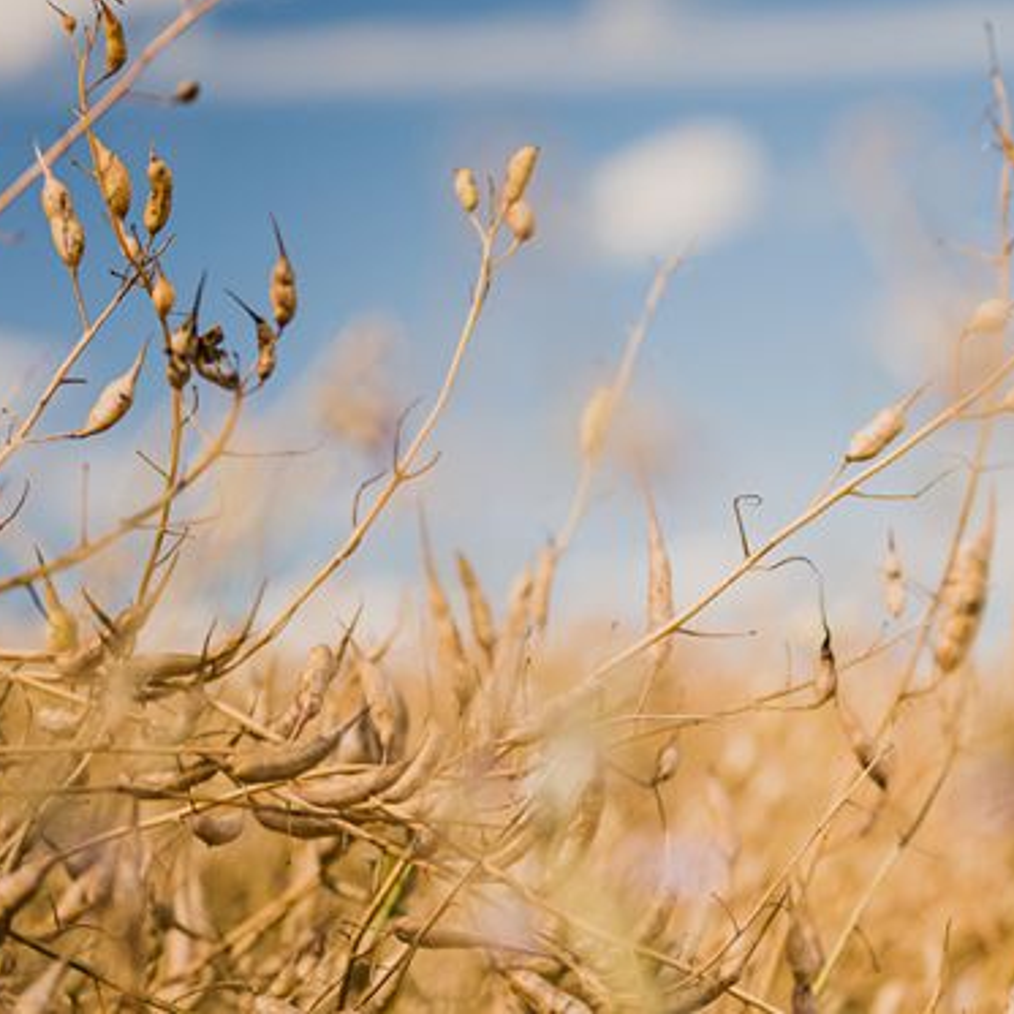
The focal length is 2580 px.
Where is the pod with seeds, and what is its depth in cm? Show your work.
Location: (966, 593)
Endpoints: (944, 670), (990, 498)
Apparent size = √((990 - 944)² + (670 - 498)²) = 178 px
True size ≈ 4.8 cm
Depth = focal length · true size / apparent size = 2580 · 4.8 / 178 = 69.6 cm
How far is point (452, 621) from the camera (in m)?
0.732
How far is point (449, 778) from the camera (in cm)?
63.3
